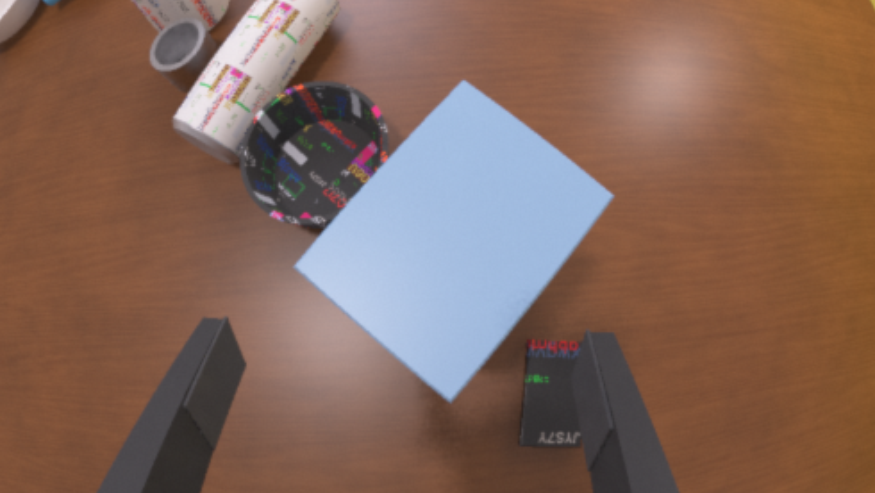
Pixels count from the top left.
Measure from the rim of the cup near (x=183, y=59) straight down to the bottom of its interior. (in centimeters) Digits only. 3.1
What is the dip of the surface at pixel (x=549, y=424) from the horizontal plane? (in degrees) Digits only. 0
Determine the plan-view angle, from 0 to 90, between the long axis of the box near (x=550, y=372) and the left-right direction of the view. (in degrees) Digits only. 85
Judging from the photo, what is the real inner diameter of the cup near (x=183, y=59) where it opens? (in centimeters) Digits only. 3.7
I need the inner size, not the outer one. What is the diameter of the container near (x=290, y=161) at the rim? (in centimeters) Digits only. 8.2
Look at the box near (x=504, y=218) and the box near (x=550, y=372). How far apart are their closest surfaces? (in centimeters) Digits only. 2.7
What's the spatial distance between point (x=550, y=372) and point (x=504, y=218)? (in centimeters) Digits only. 15.6
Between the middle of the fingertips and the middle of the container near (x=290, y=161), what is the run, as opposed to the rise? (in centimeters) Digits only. 12.5
